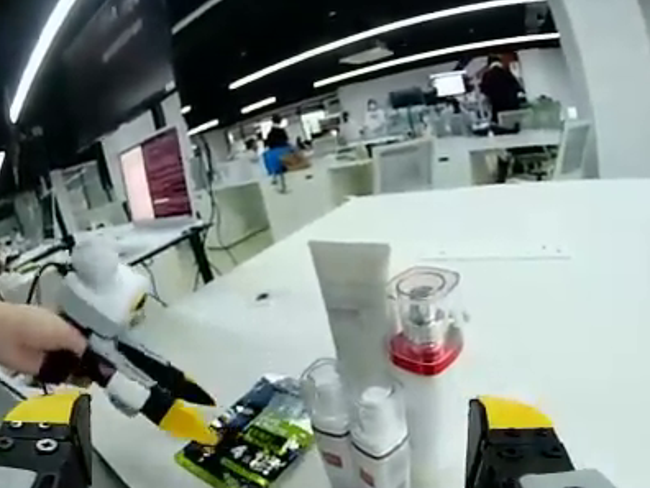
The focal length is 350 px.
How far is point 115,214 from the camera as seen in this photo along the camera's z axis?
12.203 feet

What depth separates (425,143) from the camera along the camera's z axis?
1999 mm

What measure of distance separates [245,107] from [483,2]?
4.255 m

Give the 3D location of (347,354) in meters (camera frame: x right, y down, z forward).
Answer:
(0.017, 0.075, 0.229)

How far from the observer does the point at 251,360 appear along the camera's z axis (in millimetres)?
437

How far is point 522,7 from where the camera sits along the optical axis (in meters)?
3.837

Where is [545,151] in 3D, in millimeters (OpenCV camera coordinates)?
(2143, -843, 2739)

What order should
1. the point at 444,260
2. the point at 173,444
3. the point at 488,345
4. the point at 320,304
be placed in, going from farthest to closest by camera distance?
the point at 444,260 → the point at 320,304 → the point at 488,345 → the point at 173,444

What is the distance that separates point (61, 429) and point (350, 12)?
4889 mm

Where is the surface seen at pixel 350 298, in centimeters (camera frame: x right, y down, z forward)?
(1.6, 3.4, 21.4)

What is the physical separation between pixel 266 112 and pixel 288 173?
10.443 ft

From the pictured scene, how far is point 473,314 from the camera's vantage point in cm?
42.5

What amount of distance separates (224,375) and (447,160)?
2.286 meters

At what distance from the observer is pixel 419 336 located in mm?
183

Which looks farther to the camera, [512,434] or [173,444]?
[173,444]

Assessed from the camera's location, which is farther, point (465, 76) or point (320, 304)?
point (465, 76)

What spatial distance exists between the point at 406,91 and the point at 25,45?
17.510 feet

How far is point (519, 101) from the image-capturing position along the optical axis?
356.5cm

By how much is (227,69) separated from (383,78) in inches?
103.43

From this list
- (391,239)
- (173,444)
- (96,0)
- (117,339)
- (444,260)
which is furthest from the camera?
(96,0)

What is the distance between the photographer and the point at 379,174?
1.910m

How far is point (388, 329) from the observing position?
0.203 meters

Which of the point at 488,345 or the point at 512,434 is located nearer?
the point at 512,434
